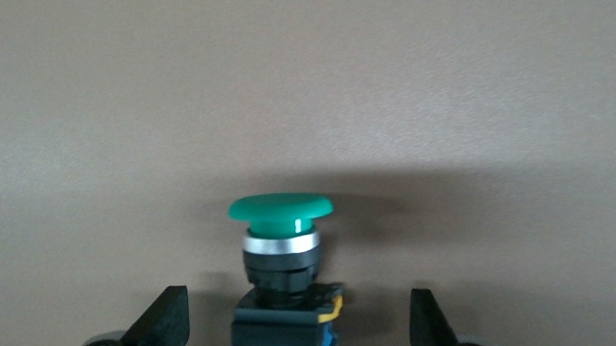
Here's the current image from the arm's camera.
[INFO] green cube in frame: nope
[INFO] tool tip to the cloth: cloth not visible
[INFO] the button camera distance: 14 cm
